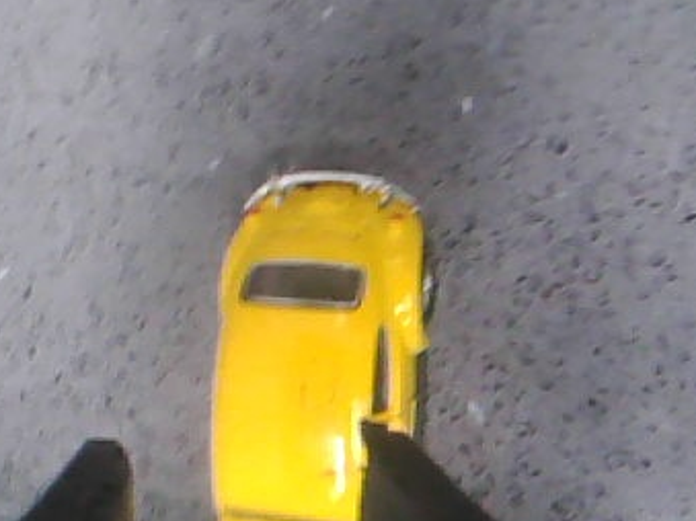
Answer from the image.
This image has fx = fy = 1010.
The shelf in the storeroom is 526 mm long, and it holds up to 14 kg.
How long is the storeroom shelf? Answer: The storeroom shelf is 526 mm long.
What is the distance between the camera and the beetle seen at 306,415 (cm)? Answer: About 20.3cm from the camera.
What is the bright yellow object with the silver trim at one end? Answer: A toy car
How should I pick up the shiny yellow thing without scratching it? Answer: Hold it gently by its two long sides and lift it straight up rather than dragging it over the rough surface.
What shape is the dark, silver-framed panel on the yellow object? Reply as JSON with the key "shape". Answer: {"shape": "rounded rectangle"}
